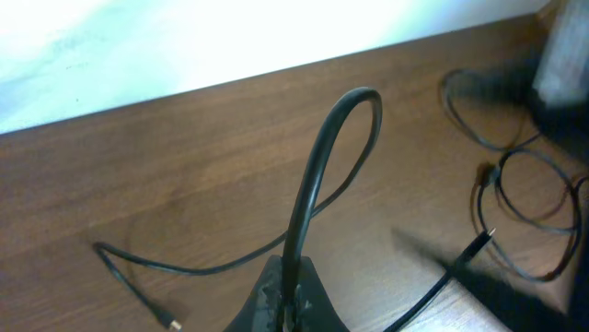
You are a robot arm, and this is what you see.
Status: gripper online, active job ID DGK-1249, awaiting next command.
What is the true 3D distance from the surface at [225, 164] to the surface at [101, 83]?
Estimated: 0.178 m.

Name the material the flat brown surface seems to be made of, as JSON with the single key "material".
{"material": "wood"}

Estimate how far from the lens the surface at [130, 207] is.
Somewhere near 0.373 m.

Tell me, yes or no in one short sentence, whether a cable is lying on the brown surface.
Yes, a cable is lying on the brown surface.

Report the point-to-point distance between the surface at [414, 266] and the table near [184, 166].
approx 0.352 m

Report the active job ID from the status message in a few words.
Job ID DGK-1249

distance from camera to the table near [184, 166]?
It's roughly 0.404 m from the lens.

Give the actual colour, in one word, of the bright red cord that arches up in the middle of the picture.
Black

